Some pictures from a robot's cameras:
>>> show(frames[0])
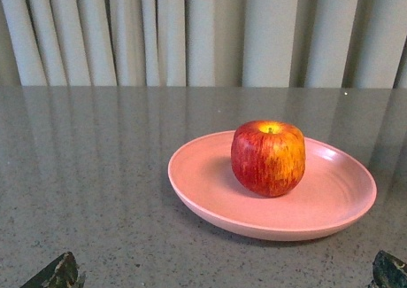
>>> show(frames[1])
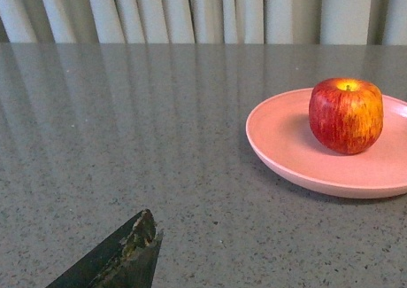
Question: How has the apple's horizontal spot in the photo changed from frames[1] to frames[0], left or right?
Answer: left

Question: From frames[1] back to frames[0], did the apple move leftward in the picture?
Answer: yes

